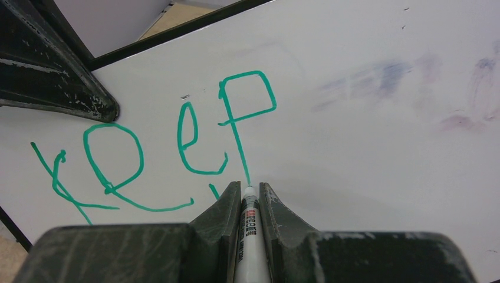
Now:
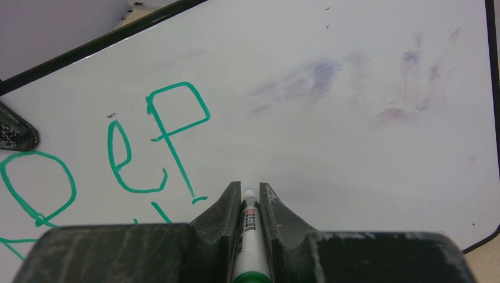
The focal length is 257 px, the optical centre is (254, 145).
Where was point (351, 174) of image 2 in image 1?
[406, 178]
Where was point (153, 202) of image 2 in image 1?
[210, 184]
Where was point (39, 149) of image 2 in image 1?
[118, 122]
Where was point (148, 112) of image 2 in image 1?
[219, 97]
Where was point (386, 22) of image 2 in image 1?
[464, 26]
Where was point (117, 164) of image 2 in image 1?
[183, 143]
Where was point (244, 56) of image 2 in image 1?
[317, 50]
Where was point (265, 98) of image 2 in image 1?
[331, 93]
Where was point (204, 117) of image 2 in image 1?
[270, 106]
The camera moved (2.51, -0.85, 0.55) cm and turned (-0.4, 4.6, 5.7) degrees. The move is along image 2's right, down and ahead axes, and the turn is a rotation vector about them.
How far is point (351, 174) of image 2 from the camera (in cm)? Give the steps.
Same point in image 1: (406, 178)
Lens distortion: small
Without the rotation = (406, 178) rotated by (0.4, -4.6, -5.7) degrees = (382, 161)
Disparity in x = 382 - 351 = 31 px
Pixels from centre = 382 - 254 = 128 px
Depth = (focal length × move right - pixels from centre × move ahead) / disparity = (257 × 2.51 - 128 × 0.55) / 31 = (645.07 - 70.4) / 31 = 574.67 / 31 = 18.5 cm
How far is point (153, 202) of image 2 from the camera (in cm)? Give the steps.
Same point in image 1: (210, 184)
Lens distortion: small
Without the rotation = (210, 184) rotated by (0.4, -4.6, -5.7) degrees = (193, 188)
Disparity in x = 193 - 153 = 40 px
Pixels from centre = 193 - 254 = -61 px
Depth = (focal length × move right - pixels from centre × move ahead) / disparity = (257 × 2.51 - (-61) × 0.55) / 40 = (645.07 - (-33.55)) / 40 = 678.62 / 40 = 17.0 cm
